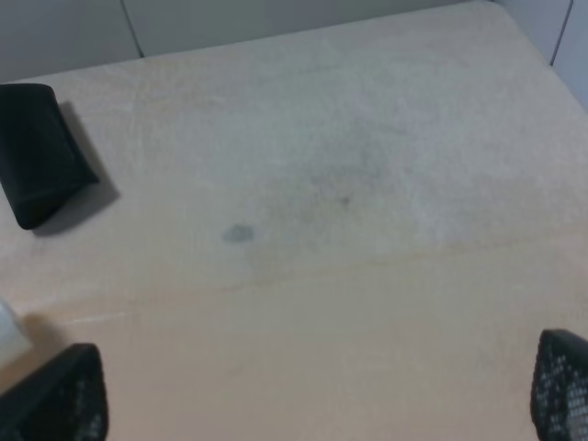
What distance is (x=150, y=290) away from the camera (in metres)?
0.437

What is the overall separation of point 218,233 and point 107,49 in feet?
0.994

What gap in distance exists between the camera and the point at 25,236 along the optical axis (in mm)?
486

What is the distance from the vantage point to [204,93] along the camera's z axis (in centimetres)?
60.1

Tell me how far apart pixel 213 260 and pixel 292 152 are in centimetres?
14.1

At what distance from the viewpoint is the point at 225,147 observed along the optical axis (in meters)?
0.541

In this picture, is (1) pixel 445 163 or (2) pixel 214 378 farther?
(1) pixel 445 163

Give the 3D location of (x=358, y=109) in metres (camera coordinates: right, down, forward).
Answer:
(0.068, -0.116, 0.560)

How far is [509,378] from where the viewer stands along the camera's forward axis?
1.200 feet

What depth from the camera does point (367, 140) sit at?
0.530m

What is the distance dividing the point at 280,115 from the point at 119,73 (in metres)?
0.208

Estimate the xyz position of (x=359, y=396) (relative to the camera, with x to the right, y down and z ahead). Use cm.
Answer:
(4.5, 11.3, 36.6)

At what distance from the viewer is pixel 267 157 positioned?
1.725 ft

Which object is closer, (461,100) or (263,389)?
(263,389)

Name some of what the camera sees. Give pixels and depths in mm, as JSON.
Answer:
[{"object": "small dark stain", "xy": [237, 234], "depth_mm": 466}]

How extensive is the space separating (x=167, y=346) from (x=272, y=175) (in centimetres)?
18.6

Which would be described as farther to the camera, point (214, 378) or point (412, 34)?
point (412, 34)

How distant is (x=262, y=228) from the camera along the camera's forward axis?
46.9 cm
